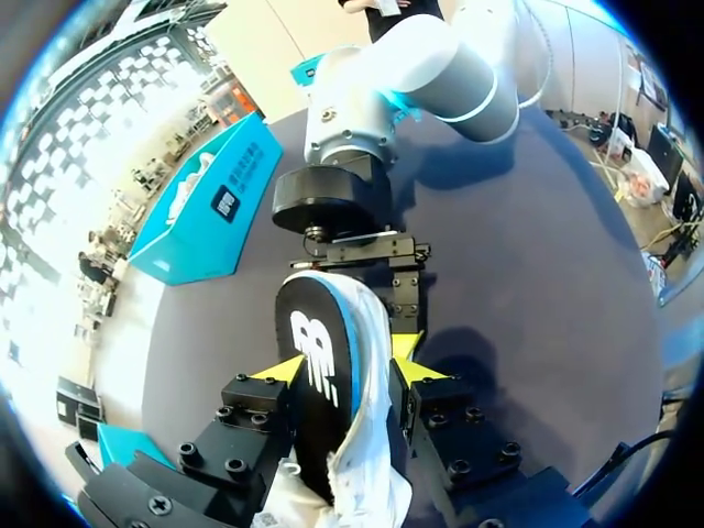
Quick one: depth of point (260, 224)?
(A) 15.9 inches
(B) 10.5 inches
A
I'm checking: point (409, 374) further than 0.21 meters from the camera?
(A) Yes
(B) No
B
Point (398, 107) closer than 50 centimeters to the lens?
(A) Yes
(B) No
A
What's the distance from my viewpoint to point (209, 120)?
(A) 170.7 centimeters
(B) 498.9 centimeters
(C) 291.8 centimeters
B
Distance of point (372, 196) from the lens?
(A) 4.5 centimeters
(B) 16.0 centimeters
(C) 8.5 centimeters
B
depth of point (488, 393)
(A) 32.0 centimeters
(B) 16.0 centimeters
B
